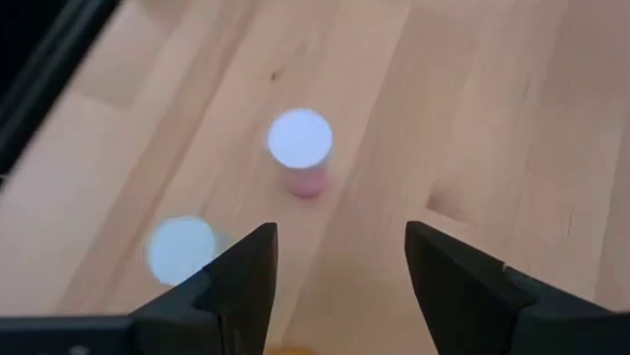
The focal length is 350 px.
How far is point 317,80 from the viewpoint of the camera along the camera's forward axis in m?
0.213

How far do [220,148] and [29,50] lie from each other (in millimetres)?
144

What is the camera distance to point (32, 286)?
180mm

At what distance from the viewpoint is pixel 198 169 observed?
0.197m

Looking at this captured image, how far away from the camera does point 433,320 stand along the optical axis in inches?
3.47

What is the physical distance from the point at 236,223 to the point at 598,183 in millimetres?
201

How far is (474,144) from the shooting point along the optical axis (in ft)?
0.659

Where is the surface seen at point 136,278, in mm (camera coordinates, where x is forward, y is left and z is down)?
(180, 93, 52)

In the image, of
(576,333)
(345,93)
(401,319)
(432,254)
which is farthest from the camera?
(345,93)

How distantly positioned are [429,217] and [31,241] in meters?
0.215

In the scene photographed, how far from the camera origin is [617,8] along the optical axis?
0.227 meters

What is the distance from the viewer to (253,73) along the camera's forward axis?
215 millimetres

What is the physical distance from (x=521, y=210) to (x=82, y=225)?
239mm

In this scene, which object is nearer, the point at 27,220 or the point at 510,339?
the point at 510,339

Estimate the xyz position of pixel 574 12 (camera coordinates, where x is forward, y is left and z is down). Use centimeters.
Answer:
(22.7, -16.8, -10.7)

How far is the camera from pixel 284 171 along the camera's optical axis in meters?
0.143

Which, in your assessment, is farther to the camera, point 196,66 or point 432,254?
point 196,66

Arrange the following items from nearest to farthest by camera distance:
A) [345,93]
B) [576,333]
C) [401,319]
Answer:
1. [576,333]
2. [401,319]
3. [345,93]

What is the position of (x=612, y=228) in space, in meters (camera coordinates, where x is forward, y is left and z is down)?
(0.187, -0.159, 0.027)

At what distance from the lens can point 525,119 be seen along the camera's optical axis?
0.205 metres

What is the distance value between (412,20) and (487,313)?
0.206 meters

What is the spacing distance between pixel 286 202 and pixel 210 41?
11.6cm

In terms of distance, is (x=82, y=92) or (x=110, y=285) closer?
(x=110, y=285)
